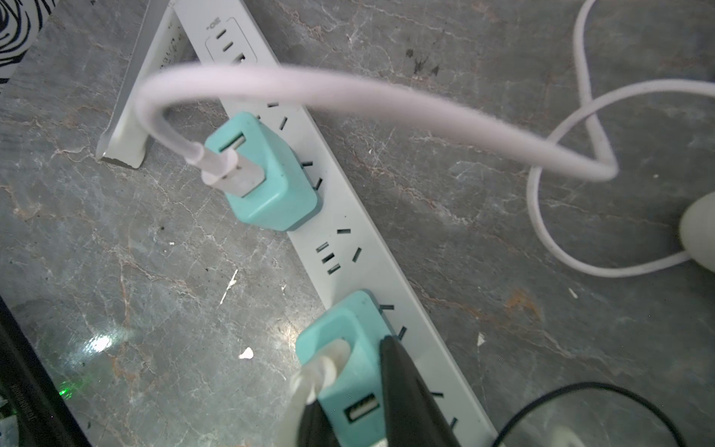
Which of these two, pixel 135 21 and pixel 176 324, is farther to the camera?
pixel 135 21

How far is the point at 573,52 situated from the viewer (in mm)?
148

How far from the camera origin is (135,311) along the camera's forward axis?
159 millimetres

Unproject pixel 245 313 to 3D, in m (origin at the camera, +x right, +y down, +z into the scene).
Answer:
(-0.069, 0.051, 0.155)

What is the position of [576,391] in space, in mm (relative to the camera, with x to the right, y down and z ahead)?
(110, 79, 132)

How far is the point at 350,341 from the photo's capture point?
8.3 cm

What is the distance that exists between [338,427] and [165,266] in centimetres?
15.1

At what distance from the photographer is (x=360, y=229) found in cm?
12.3

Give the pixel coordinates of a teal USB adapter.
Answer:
[343,314]

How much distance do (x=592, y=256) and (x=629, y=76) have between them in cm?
9.6

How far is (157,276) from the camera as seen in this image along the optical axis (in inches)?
6.35

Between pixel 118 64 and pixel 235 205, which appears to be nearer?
pixel 235 205

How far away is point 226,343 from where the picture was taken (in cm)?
15.3

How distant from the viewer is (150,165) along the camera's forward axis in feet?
0.567

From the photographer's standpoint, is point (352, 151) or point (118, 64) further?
point (118, 64)

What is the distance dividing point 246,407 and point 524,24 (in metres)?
0.267

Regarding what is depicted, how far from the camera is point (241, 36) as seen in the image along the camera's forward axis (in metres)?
0.146

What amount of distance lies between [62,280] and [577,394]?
0.307 m
